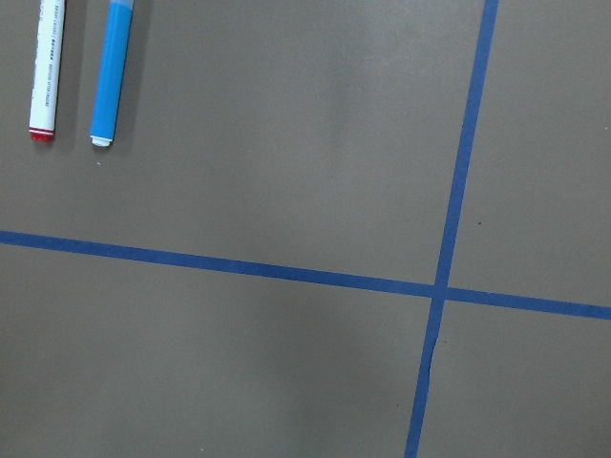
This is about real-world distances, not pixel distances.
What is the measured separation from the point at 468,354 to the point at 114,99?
1.077 ft

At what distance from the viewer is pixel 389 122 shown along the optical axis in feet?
1.067

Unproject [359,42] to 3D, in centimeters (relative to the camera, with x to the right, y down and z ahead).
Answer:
(3.9, -13.4, 31.9)

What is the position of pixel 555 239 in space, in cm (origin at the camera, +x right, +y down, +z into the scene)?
(19.0, 0.9, 33.4)

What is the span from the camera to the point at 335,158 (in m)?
0.328

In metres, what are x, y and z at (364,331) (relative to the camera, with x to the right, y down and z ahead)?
(0.046, 0.081, 0.343)

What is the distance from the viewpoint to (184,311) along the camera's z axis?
34.2cm

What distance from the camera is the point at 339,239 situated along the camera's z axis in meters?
0.335

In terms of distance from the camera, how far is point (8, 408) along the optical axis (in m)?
0.352

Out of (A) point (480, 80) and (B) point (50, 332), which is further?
(B) point (50, 332)

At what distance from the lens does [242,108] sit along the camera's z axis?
32.4 cm

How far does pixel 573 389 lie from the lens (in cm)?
34.8

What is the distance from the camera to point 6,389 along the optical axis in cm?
35.0

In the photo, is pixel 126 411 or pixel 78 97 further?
pixel 126 411

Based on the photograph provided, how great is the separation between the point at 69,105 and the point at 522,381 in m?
0.406

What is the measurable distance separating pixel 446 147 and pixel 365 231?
86 mm

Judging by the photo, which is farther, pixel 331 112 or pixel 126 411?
pixel 126 411

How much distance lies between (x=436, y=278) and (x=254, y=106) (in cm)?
18.9

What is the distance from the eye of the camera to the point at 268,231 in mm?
334

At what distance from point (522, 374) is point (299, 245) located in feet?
0.668

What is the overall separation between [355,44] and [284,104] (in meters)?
0.067
